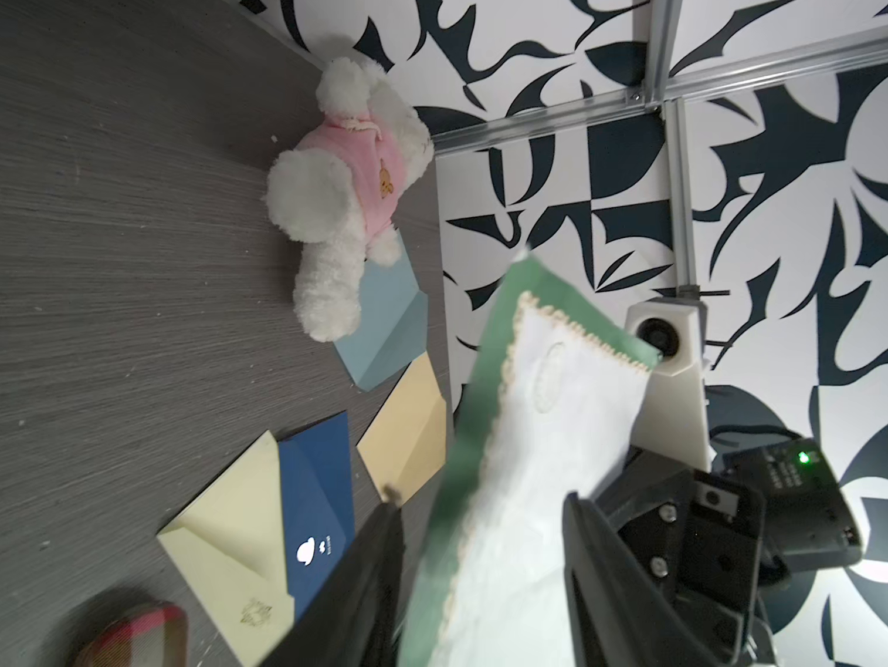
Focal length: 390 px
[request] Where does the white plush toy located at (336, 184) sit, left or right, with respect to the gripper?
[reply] left
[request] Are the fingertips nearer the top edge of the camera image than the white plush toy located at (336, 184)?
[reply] no
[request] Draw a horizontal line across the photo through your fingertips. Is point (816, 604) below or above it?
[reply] below
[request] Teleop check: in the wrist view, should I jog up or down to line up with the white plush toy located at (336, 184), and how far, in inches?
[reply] up 1.0
